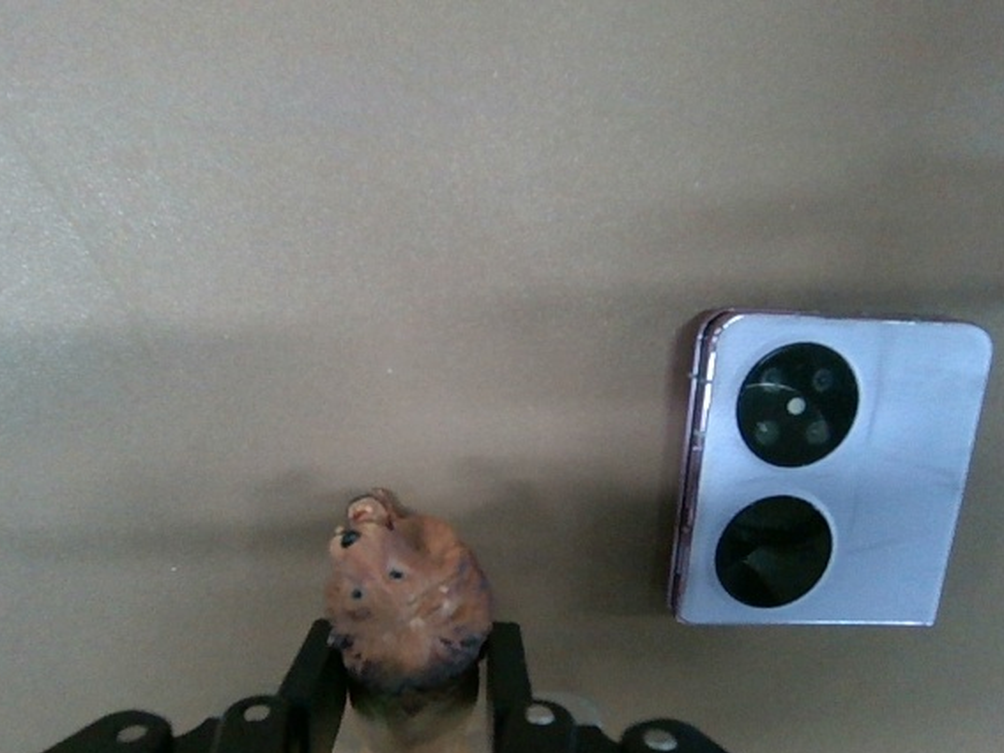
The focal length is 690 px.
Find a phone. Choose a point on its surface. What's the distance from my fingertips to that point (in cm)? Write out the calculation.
Where the fingertips would meet: at (415, 690), depth ≈ 16.4 cm
Phone: at (831, 425), depth ≈ 17.1 cm
Forward = object depth - fingertip depth = 17.1 - 16.4 = 0.7 cm
Right of the fingertips ≈ 10.4 cm
Down from the fingertips ≈ -6.4 cm
Distance = √(forward² + right² + down²) = √(0.7² + 10.4² + (-6.4)²) = 12.2 cm
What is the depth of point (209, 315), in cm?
17.5
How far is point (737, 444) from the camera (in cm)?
17.1
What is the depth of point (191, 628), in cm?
19.4
